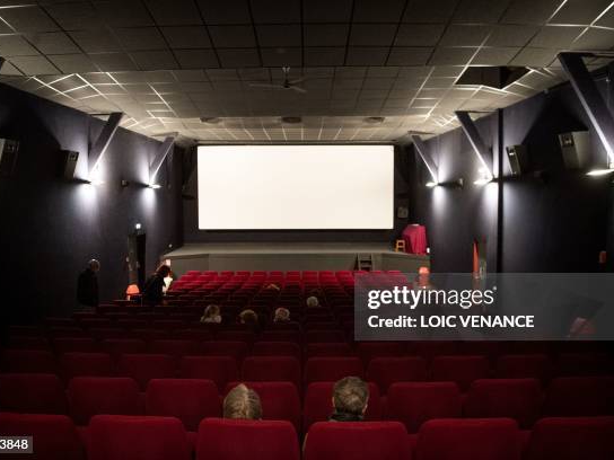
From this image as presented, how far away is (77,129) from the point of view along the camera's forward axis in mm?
9309

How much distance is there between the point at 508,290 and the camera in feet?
30.8

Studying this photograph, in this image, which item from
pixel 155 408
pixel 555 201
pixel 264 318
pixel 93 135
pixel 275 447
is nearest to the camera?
pixel 275 447

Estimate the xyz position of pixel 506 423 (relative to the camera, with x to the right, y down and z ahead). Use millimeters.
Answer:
(869, 845, 2007)

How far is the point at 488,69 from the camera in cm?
853

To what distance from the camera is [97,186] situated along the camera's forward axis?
1009cm

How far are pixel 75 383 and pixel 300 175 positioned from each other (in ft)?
44.2

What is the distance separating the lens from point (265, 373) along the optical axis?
356 cm

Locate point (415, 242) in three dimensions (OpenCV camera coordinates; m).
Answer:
(3.63, 0.43, 15.27)

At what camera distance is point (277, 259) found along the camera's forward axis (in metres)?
15.1

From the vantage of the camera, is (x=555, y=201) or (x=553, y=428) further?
(x=555, y=201)

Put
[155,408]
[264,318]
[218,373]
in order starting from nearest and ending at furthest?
1. [155,408]
2. [218,373]
3. [264,318]

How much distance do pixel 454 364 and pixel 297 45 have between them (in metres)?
4.26

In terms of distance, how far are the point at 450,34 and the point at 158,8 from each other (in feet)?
11.3

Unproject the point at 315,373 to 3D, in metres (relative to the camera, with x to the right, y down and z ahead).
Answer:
(0.07, 1.13, 3.57)

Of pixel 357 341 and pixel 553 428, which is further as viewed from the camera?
pixel 357 341

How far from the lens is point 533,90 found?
322 inches

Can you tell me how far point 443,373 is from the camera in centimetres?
370

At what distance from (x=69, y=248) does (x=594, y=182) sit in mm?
9221

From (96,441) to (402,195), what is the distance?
16121 millimetres

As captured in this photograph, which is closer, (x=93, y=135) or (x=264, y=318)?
(x=264, y=318)

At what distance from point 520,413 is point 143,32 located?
5449 mm

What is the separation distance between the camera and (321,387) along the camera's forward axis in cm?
293
